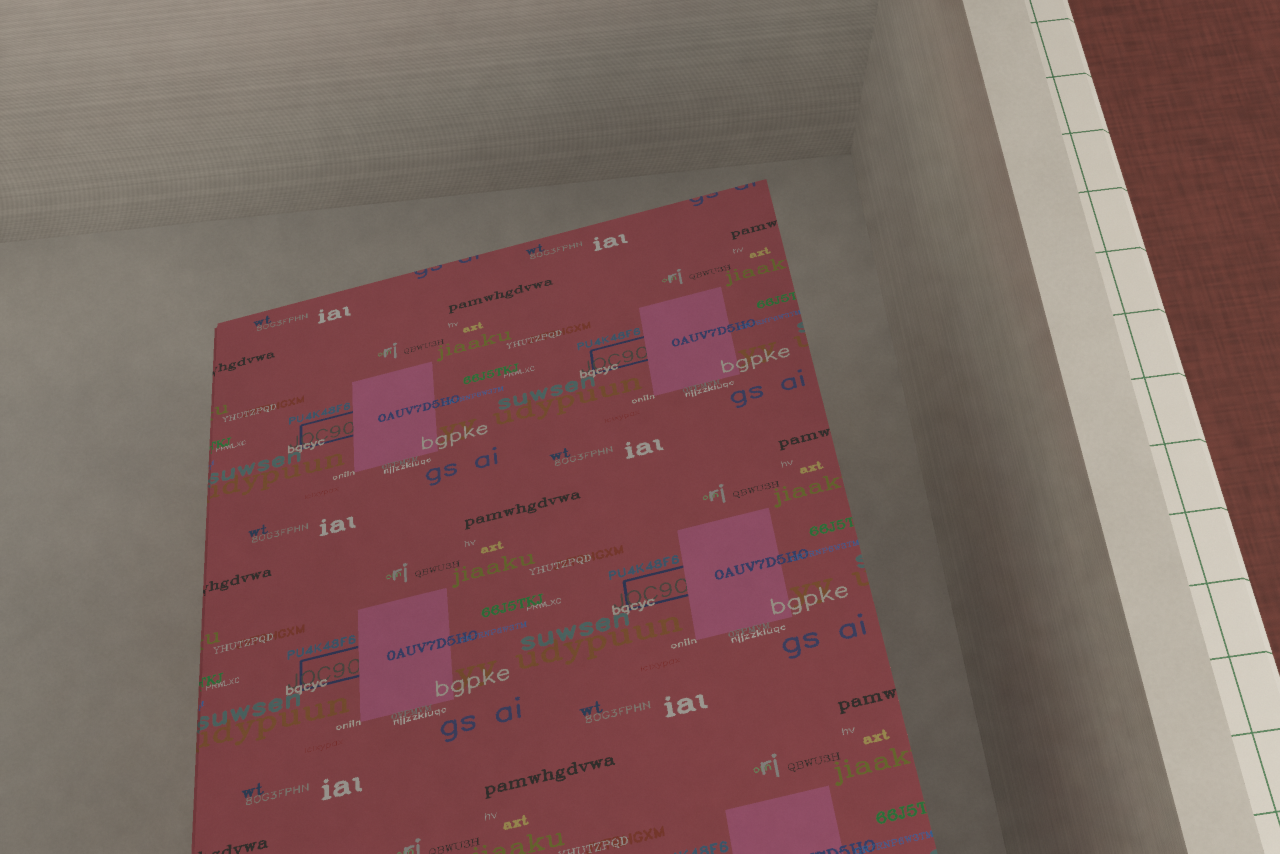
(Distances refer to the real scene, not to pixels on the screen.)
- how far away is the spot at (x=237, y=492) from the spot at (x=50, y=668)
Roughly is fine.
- 80 mm
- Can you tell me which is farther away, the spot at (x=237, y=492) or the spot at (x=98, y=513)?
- the spot at (x=98, y=513)
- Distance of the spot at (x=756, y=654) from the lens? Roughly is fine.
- 344 mm
